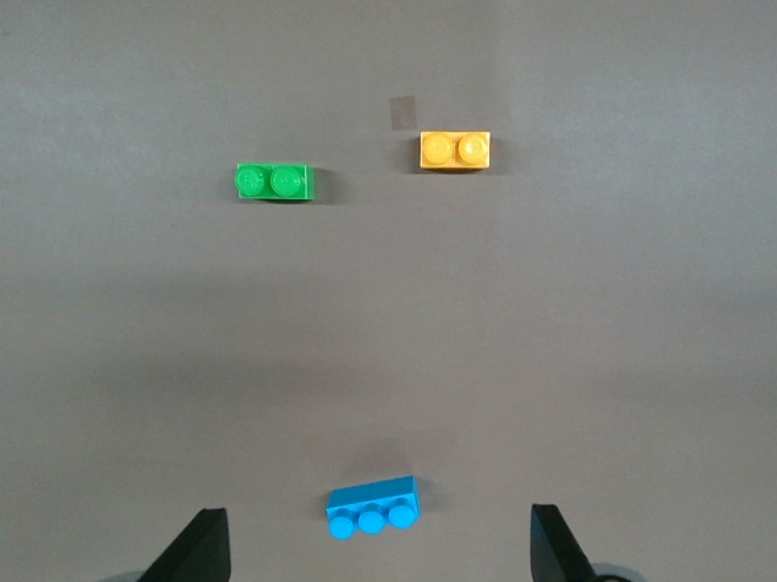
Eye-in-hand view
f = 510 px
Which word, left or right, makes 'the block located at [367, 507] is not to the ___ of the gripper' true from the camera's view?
right
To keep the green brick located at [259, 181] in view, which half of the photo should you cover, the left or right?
right
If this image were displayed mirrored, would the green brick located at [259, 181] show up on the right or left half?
right
